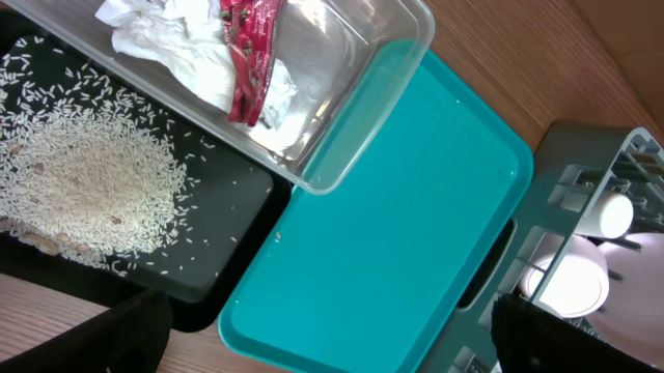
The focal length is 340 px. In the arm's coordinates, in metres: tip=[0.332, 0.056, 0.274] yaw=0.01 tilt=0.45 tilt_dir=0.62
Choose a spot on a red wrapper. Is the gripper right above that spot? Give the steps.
Red wrapper: at (250, 16)
Spot straight below the gripper: (234, 167)
Gap right in the image ≈ 0.014 m
Gap up in the image ≈ 0.137 m
Image right, in the arm's axes = (cos(yaw), sin(yaw)) = (cos(0.01), sin(0.01)) = (1.000, 0.010)
Image up, in the arm's axes = (-sin(yaw), cos(yaw)) = (-0.010, 1.000)
Move = gap right × image right + gap up × image up = 0.014 × (1.000, 0.010) + 0.137 × (-0.010, 1.000) = (0.013, 0.137) m
Goal = tip + move = (0.332, 0.056) + (0.013, 0.137) = (0.345, 0.193) m
Length of the move = √(0.013² + 0.137²) = 0.138 m
Lined up (within 0.02 m)? 0.138 ≥ 0.02, so no
